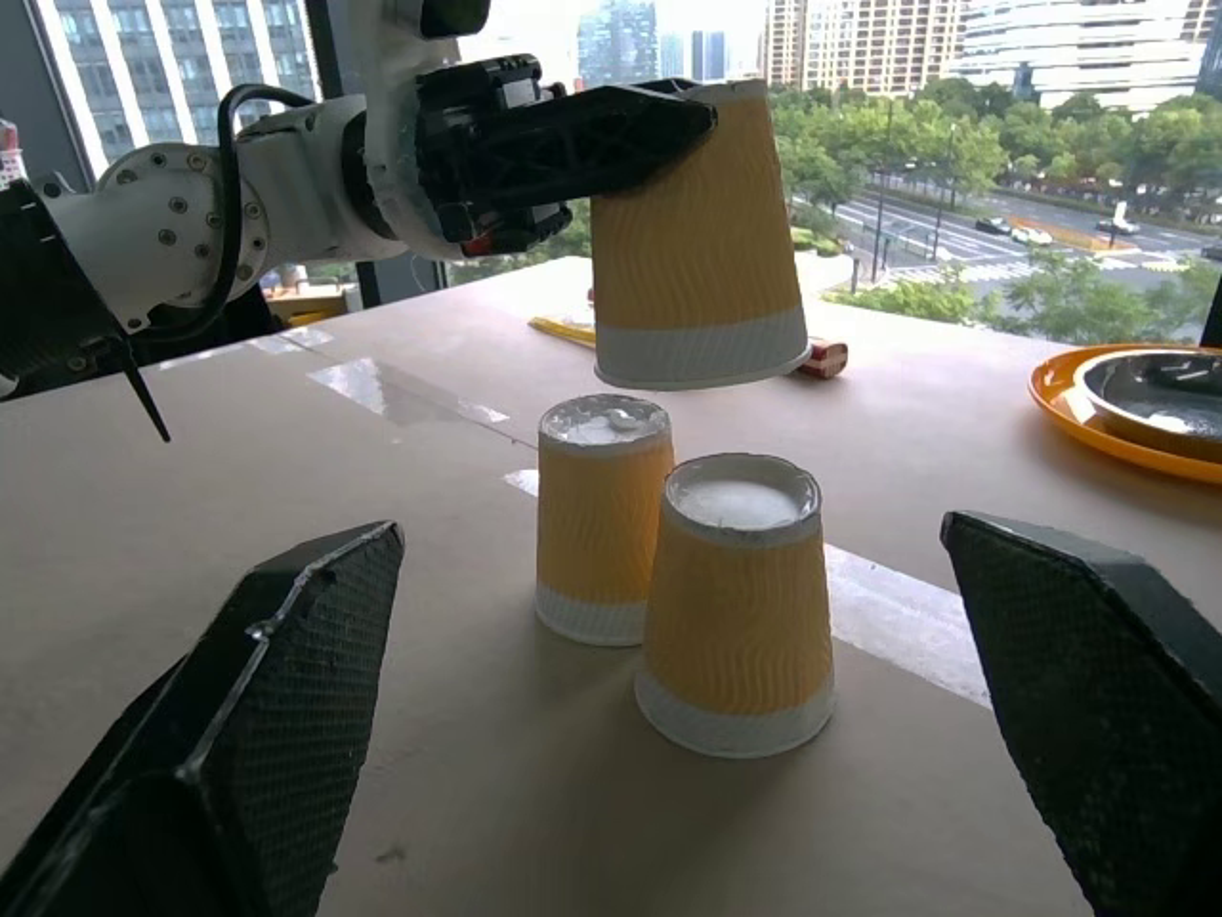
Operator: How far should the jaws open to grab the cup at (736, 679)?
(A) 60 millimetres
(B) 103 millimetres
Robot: (A)
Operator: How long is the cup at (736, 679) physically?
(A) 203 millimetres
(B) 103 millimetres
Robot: (B)
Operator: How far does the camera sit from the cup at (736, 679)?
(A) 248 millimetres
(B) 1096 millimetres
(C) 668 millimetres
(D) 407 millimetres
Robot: (A)
